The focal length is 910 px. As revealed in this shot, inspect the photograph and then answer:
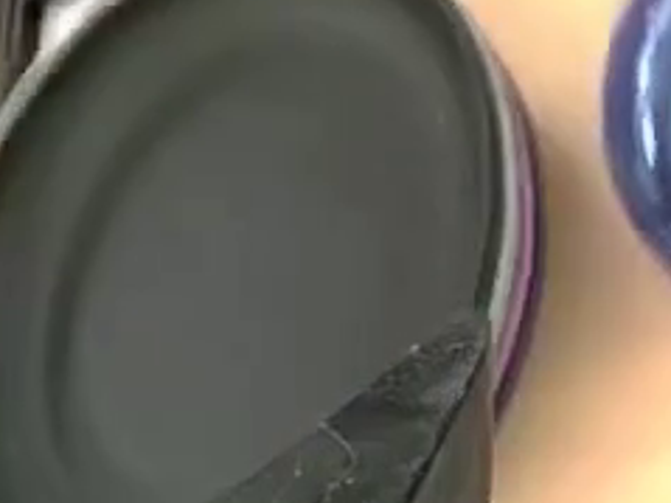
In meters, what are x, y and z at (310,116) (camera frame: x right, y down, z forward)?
(-0.007, -0.041, 0.285)

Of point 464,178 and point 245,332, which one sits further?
point 245,332

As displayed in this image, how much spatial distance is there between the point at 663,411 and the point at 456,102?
10.0cm

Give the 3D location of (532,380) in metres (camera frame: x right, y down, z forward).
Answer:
(0.053, 0.035, 0.241)

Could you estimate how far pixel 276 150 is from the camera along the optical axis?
0.954 ft

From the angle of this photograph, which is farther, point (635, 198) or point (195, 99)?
point (195, 99)

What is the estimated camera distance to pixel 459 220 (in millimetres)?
242

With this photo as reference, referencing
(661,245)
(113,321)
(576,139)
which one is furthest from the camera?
(113,321)

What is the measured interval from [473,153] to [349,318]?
0.061 m

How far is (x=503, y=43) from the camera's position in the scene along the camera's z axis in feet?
0.948

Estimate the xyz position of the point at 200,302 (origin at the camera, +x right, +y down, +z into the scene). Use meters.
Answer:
(-0.039, 0.015, 0.294)

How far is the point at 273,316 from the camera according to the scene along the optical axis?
280 mm

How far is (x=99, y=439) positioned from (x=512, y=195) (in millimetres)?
148

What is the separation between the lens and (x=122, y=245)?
0.311 metres

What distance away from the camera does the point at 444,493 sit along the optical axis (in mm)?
76

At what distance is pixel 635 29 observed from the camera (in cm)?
23.9

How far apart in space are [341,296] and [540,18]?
0.359 feet

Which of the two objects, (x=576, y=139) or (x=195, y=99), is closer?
(x=576, y=139)

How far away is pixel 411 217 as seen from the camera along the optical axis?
0.838 ft

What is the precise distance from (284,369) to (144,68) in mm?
112

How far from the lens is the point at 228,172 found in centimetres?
29.9

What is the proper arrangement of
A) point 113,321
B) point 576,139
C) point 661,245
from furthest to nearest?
point 113,321
point 576,139
point 661,245
